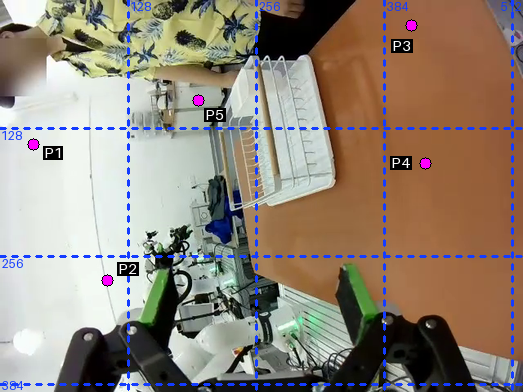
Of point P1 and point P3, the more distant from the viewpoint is point P1.
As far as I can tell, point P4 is 0.38 m from the camera.
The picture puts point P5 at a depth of 4.87 m.
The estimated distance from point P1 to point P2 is 2.85 m.
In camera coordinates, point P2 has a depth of 4.58 m.
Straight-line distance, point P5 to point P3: 4.95 m.
